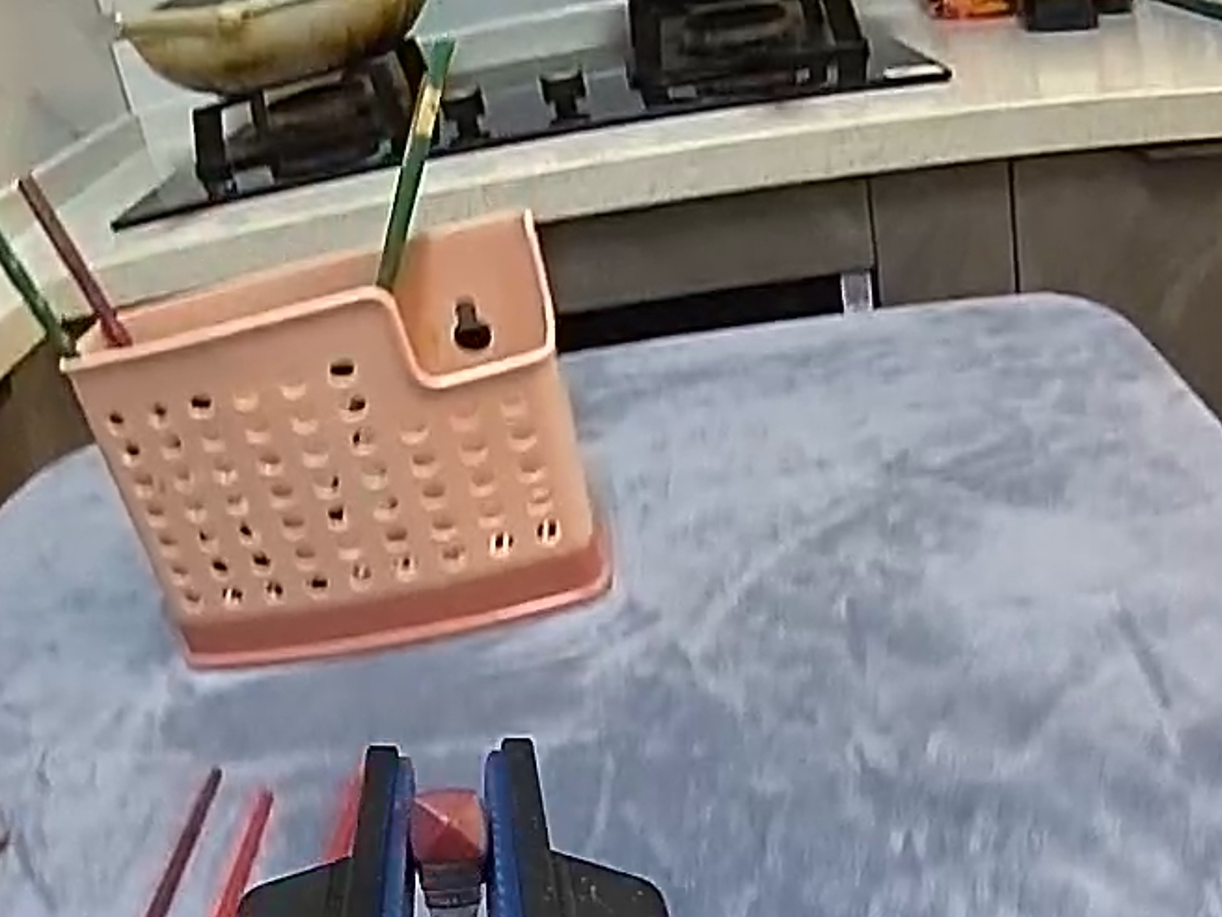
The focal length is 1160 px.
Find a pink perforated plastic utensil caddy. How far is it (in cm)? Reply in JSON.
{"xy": [338, 463], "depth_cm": 43.1}
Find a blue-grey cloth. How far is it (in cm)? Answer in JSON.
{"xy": [990, 731], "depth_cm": 33.4}
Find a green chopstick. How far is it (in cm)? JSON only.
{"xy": [421, 135], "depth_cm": 43.3}
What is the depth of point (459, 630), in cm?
46.1
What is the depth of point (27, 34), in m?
1.19
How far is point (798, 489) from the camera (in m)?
0.49
